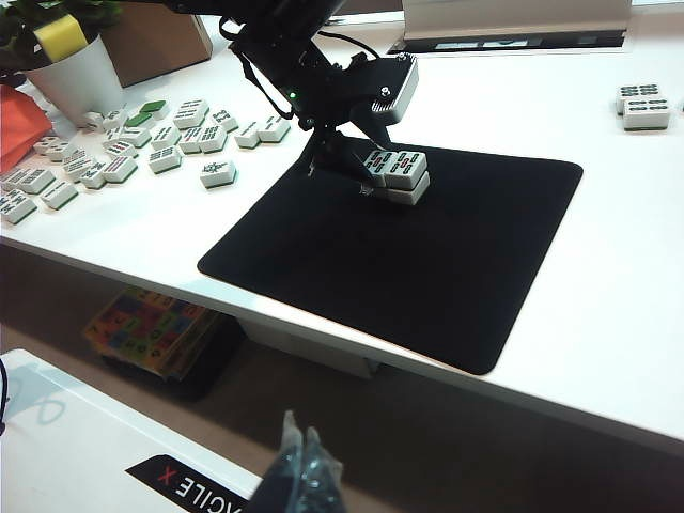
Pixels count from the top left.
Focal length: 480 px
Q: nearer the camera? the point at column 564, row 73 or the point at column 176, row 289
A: the point at column 176, row 289
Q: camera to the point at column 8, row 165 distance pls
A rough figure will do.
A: around 920 mm
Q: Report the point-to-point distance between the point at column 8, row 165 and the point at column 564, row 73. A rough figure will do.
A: around 978 mm
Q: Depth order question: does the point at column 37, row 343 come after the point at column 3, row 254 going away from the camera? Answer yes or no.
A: no
